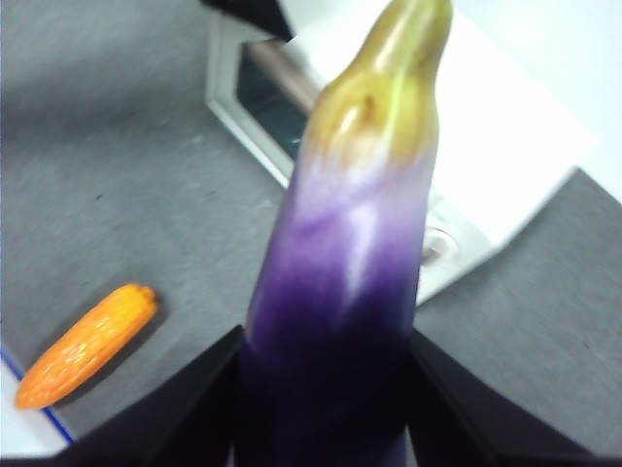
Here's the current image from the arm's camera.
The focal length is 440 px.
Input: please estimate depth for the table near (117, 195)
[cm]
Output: 49.5 centimeters
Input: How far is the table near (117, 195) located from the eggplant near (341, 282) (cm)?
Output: 47.4 centimeters
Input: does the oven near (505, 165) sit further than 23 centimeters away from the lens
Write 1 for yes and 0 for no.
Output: 1
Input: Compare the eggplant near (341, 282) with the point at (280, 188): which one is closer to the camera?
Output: the eggplant near (341, 282)
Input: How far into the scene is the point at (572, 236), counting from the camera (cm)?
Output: 66.9 centimeters
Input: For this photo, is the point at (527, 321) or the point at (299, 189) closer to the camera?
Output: the point at (299, 189)
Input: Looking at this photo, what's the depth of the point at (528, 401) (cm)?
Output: 52.3 centimeters
